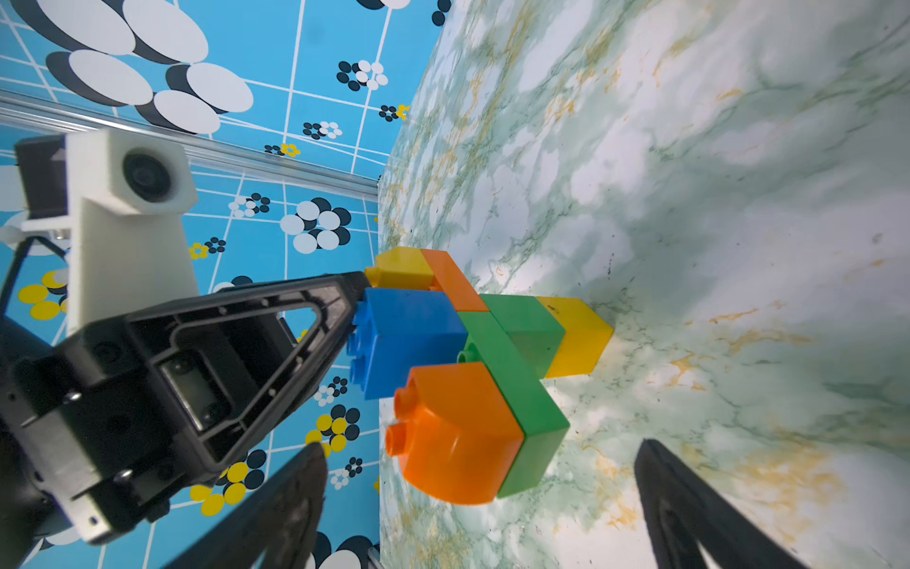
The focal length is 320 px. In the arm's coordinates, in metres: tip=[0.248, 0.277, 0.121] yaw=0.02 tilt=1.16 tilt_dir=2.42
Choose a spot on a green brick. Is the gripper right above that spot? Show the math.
Green brick: at (491, 348)
Where the gripper would land: (474, 459)
Gap right in the picture ≈ -0.018 m (measured parallel to the ground, though from here the point appears right of the landing spot)
Gap up in the picture ≈ 0.030 m
Picture right, in the arm's axes = (cos(yaw), sin(yaw)) = (cos(0.02), sin(0.02)) = (1.000, 0.020)
Picture up, in the arm's axes = (-sin(yaw), cos(yaw)) = (-0.020, 1.000)
Move = gap right × picture right + gap up × picture up = -0.018 × (1.000, 0.020) + 0.030 × (-0.020, 1.000) = (-0.019, 0.030) m
Target = tip + move = (0.248, 0.277) + (-0.019, 0.030) = (0.229, 0.307) m
Distance to move = √((-0.019)² + 0.030²) = 0.036 m
Lined up (within 0.02 m)? 0.036 ≥ 0.02, so no
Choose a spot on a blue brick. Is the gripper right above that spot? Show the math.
Blue brick: at (409, 333)
Where the gripper would land: (474, 459)
Gap right in the picture ≈ -0.028 m
Gap up in the picture ≈ 0.036 m
Picture right, in the arm's axes = (cos(yaw), sin(yaw)) = (cos(0.02), sin(0.02)) = (1.000, 0.020)
Picture up, in the arm's axes = (-sin(yaw), cos(yaw)) = (-0.020, 1.000)
Move = gap right × picture right + gap up × picture up = -0.028 × (1.000, 0.020) + 0.036 × (-0.020, 1.000) = (-0.029, 0.035) m
Target = tip + move = (0.248, 0.277) + (-0.029, 0.035) = (0.219, 0.312) m
Distance to move = √((-0.029)² + 0.035²) = 0.045 m
Lined up (within 0.02 m)? 0.045 ≥ 0.02, so no
